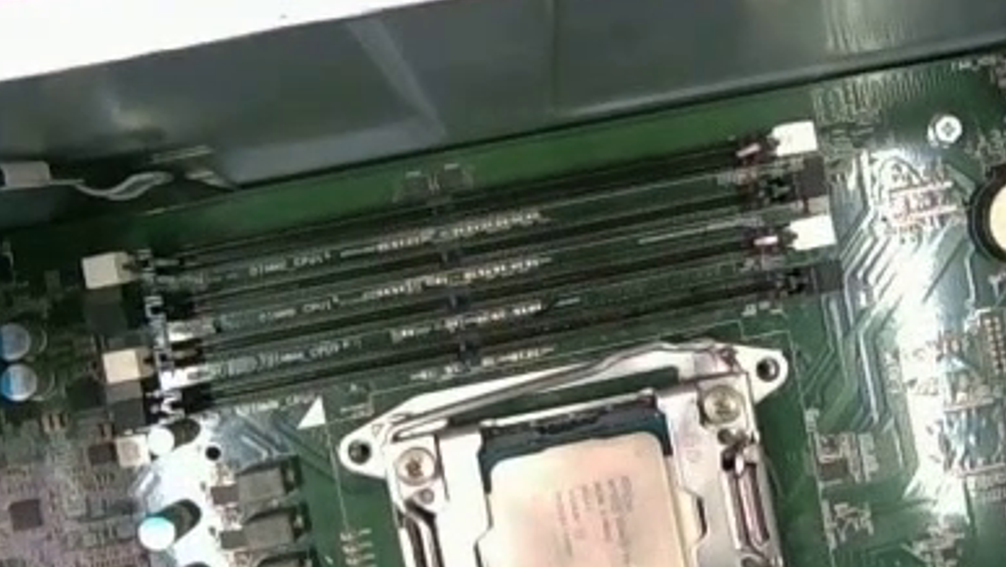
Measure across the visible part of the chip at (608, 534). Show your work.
Physical span ~ 4.5 cm
Edge pixels: (484, 566), (681, 517)
Span in the image = sqrt((681 - 484)**2 + (566 - 517)**2) = 203 px
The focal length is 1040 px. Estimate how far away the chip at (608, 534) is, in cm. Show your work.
Depth = focal length * physical span / span in the image = 1040 * 4.5 / 203 = 23.1 cm
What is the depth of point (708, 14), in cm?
15.8
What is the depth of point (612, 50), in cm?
17.1
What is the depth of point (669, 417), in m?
0.230
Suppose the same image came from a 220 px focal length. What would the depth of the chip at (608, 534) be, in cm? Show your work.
Depth = focal length * physical span / span in the image = 220 * 4.5 / 203 = 4.9 cm
